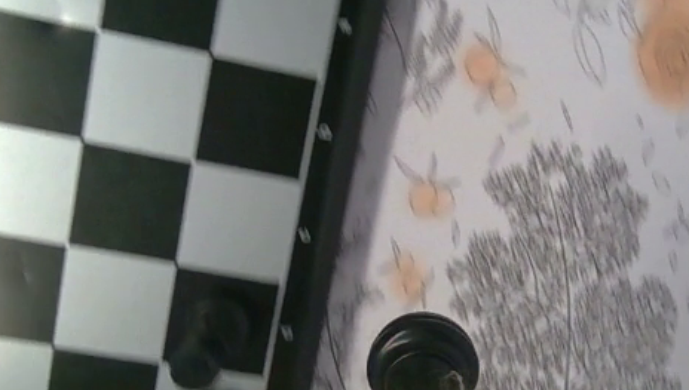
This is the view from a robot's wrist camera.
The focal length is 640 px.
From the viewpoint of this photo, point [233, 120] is 19cm away.
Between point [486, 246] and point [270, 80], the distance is 9cm.
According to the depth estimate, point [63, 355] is 20cm from the camera.
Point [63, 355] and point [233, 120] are 9cm apart.
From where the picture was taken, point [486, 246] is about 21cm away.
